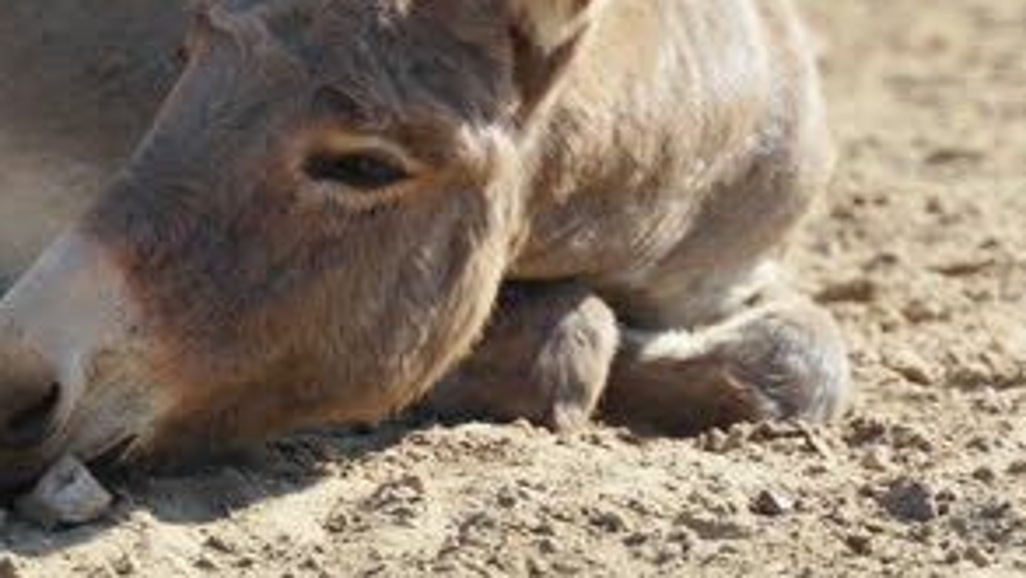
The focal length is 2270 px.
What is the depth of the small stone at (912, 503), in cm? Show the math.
Opposite edges: (879, 500), (937, 500)
Physical span ≈ 9.9 cm
Span in the image = 937 - 879 = 58 px
Distance = focal length * physical span / span in the image = 2270 * 9.9 / 58 = 387.5 cm
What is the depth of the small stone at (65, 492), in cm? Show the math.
Opposite edges: (29, 521), (88, 467)
Physical span ≈ 12.9 cm
Span in the image = sqrt((88 - 29)^2 + (521 - 467)^2) = 80 px
Distance = focal length * physical span / span in the image = 2270 * 12.9 / 80 = 366.0 cm
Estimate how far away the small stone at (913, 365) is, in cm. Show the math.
Opposite edges: (892, 352), (933, 384)
Physical span ≈ 11.4 cm
Span in the image = sqrt((933 - 892)^2 + (384 - 352)^2) = 52 px
Distance = focal length * physical span / span in the image = 2270 * 11.4 / 52 = 497.7 cm
